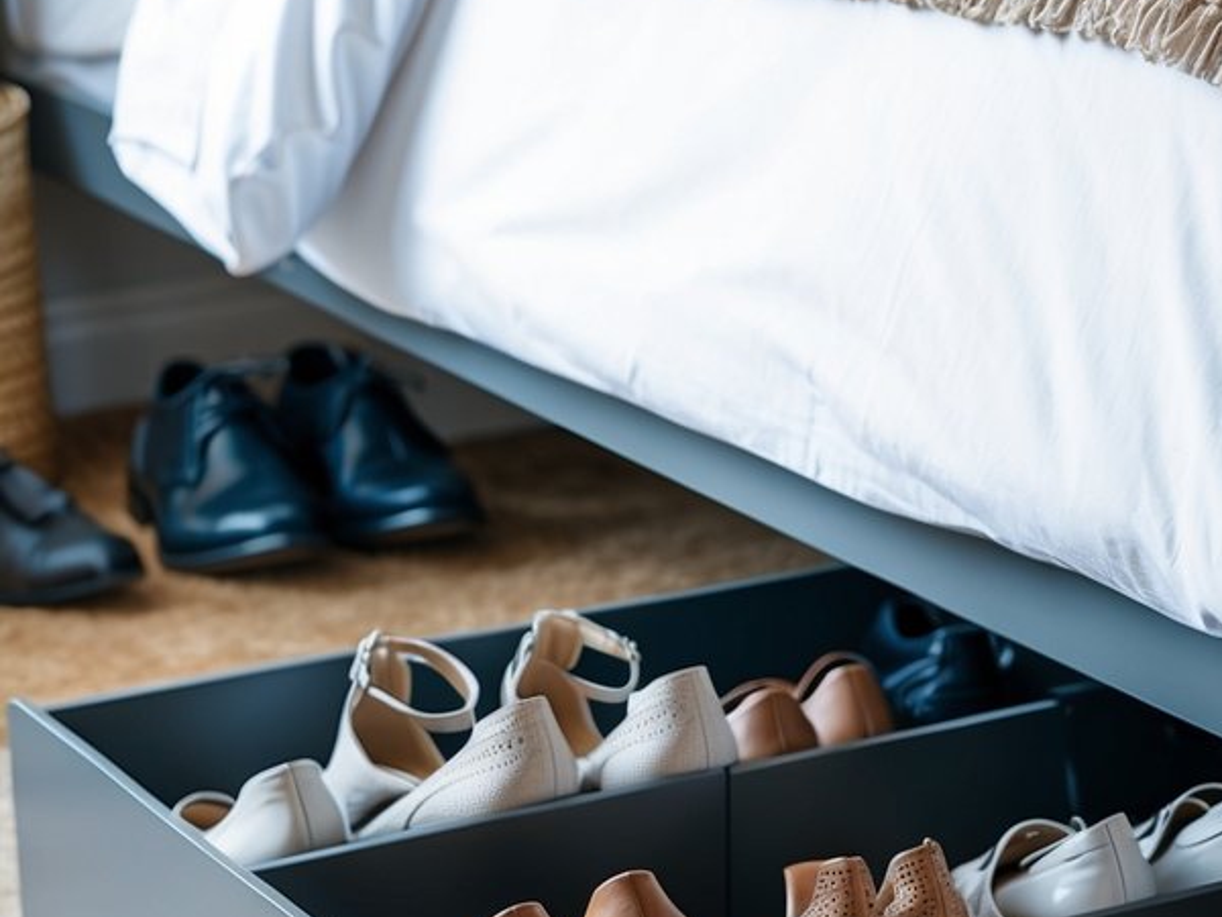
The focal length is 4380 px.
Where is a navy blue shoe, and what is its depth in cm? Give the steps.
Location: (371, 453)
Endpoints: (290, 355), (440, 538)
Size in the image = √((440 − 290)² + (538 − 355)²) = 237 px
Physical size ≈ 19.5 cm
Distance from the camera = focal length × physical size ÷ size in the image = 4380 × 19.5 ÷ 237 = 360.4 cm
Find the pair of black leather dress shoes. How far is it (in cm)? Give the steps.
Location: (290, 465)
Endpoints: (131, 461), (461, 469)
Size in the image = √((461 − 131)² + (469 − 461)²) = 330 px
Physical size ≈ 27.0 cm
Distance from the camera = focal length × physical size ÷ size in the image = 4380 × 27.0 ÷ 330 = 358.4 cm
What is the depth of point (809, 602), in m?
3.052
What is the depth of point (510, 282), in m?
2.962
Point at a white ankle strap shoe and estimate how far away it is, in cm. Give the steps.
Location: (648, 714)
Endpoints: (518, 646), (726, 767)
Size in the image = √((726 − 518)² + (767 − 646)²) = 241 px
Physical size ≈ 15.0 cm
Distance from the camera = focal length × physical size ÷ size in the image = 4380 × 15.0 ÷ 241 = 272.6 cm
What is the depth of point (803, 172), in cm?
268.5
